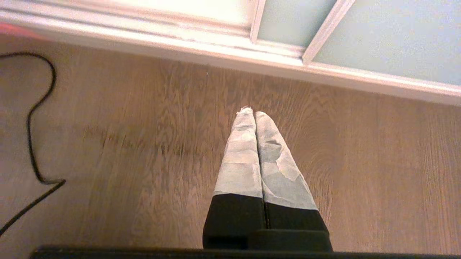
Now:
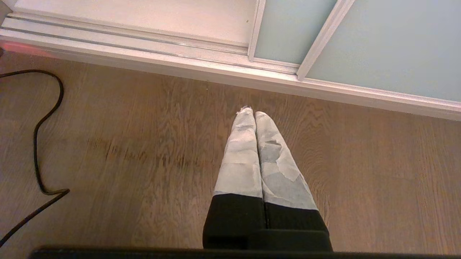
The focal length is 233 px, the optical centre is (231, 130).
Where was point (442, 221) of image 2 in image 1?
[446, 210]
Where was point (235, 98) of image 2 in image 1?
[236, 83]
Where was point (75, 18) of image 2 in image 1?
out of view
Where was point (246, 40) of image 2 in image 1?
[249, 20]
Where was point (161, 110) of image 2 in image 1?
[159, 96]
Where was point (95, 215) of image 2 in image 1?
[94, 204]
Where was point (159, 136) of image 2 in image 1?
[157, 124]
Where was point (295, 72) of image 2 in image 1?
[301, 56]
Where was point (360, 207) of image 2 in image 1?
[363, 197]
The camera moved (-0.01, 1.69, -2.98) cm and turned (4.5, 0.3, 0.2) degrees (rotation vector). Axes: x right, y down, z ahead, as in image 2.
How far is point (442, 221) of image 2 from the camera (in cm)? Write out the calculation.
Match in image 1: (446, 210)
Lens distortion: small
Corrected for the turn = (446, 210) rotated by (-4.5, -0.3, -0.2) degrees = (451, 230)
Disparity in x = 451 - 442 = 9 px, too small to triangulate
Estimated depth: about 71.8 cm
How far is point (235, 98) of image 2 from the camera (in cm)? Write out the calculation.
Match in image 1: (236, 83)
Lens distortion: small
Corrected for the turn = (236, 83) rotated by (-4.5, -0.3, -0.2) degrees = (235, 102)
Disparity in y = 102 - 98 = 4 px, too small to triangulate
Estimated depth: about 79.4 cm
